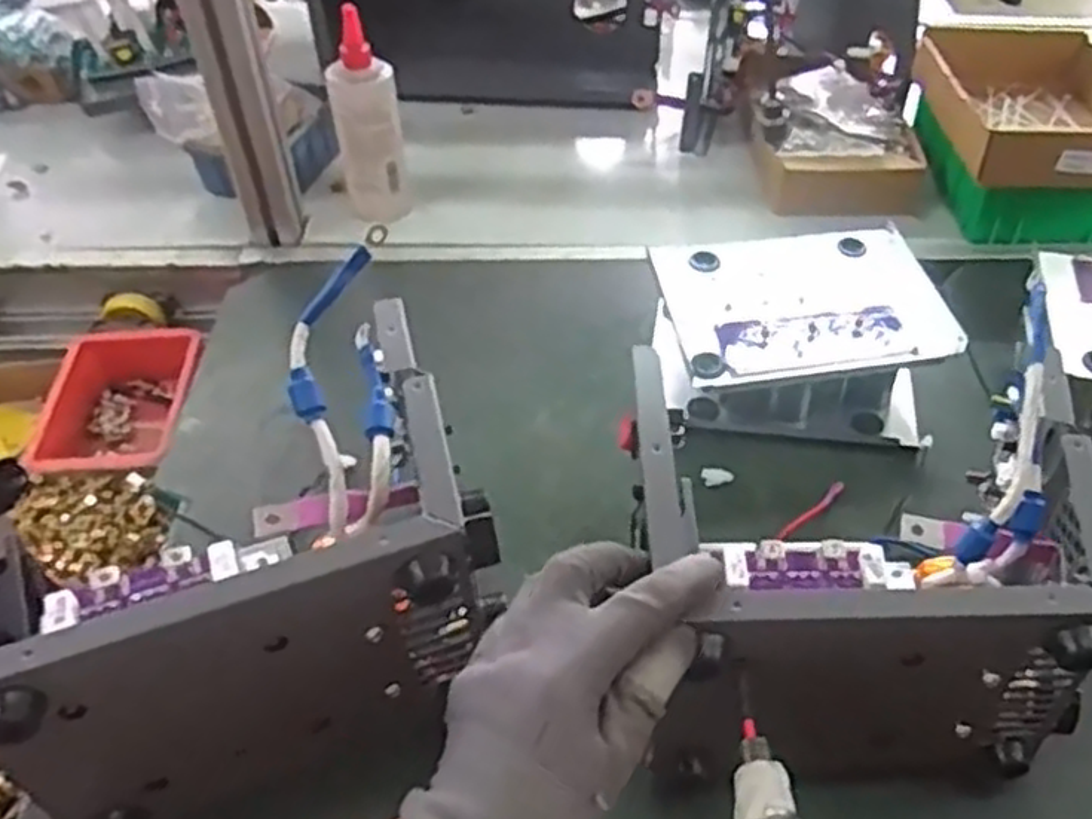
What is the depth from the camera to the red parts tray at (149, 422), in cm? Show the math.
Opposite edges: (22, 464), (202, 335)
Actual size across the line of sight ~ 17.3 cm
Size in pixels = sqrt((202 - 22)**2 + (464 - 335)**2) = 221 px
Focal length ~ 960 px
Distance from the camera = focal length * actual size / size in pixels = 960 * 17.3 / 221 = 75.1 cm
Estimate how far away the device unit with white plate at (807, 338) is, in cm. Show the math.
Opposite edges: (651, 342), (967, 342)
Actual size across the line of sight ~ 23.7 cm
Size in pixels = 967 - 651 = 316 px
Distance from the camera = focal length * actual size / size in pixels = 960 * 23.7 / 316 = 72.0 cm
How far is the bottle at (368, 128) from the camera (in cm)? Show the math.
Opposite edges: (348, 2), (381, 224)
Actual size across the line of sight ~ 19.1 cm
Size in pixels = sqrt((381 - 348)**2 + (224 - 2)**2) = 224 px
Distance from the camera = focal length * actual size / size in pixels = 960 * 19.1 / 224 = 81.9 cm
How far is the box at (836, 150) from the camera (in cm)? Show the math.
Opposite edges: (749, 148), (921, 150)
Actual size across the line of sight ~ 17.0 cm
Size in pixels = sqrt((921 - 749)**2 + (150 - 148)**2) = 172 px
Distance from the camera = focal length * actual size / size in pixels = 960 * 17.0 / 172 = 94.9 cm
